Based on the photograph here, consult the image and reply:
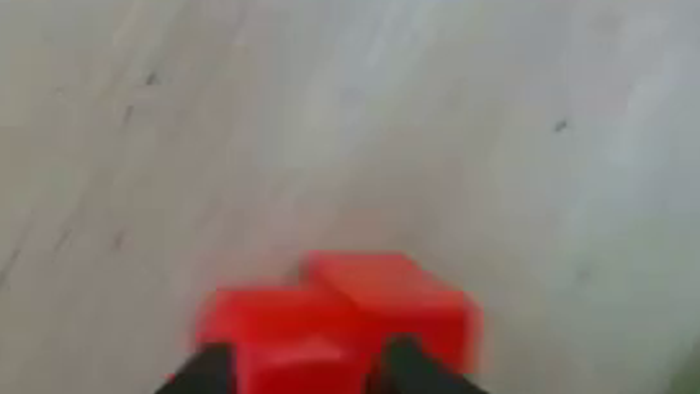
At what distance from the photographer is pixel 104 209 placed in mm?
136

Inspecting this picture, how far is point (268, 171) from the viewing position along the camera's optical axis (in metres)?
0.144

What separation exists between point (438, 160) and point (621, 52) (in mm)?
39

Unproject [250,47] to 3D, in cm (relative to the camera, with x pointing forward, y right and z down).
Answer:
(13.9, -1.7, -2.5)

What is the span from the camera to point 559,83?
0.520 ft

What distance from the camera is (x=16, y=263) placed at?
0.133 m

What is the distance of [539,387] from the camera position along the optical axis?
0.554 ft

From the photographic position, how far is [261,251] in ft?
0.479

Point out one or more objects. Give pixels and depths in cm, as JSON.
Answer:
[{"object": "small red block", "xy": [325, 343], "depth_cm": 11.5}]

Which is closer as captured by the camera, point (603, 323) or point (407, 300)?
point (407, 300)

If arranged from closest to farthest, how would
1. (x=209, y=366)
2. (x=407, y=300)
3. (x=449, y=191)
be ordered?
(x=209, y=366) → (x=407, y=300) → (x=449, y=191)

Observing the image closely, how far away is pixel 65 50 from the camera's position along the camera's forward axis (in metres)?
0.130

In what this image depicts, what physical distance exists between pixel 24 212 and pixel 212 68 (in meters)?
0.039

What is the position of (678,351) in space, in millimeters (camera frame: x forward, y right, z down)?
(178, 65, 31)

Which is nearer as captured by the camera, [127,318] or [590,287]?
[127,318]

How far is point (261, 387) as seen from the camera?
11.2 centimetres

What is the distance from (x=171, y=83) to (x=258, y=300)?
1.52 inches

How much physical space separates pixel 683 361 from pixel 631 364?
0.038 ft
